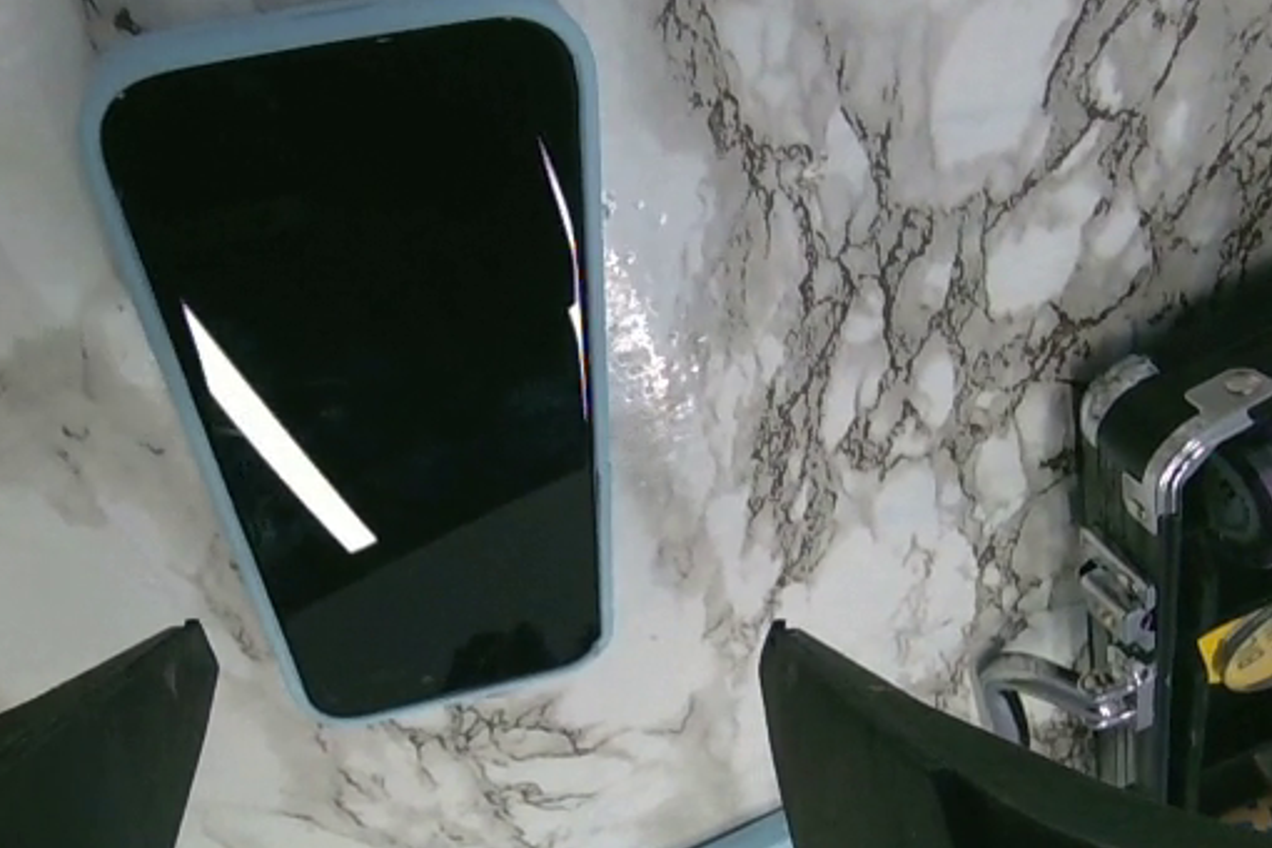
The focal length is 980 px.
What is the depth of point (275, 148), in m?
0.14
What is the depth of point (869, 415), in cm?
21.7
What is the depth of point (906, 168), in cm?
17.8
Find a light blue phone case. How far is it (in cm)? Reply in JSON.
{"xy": [150, 56], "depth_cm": 12.8}
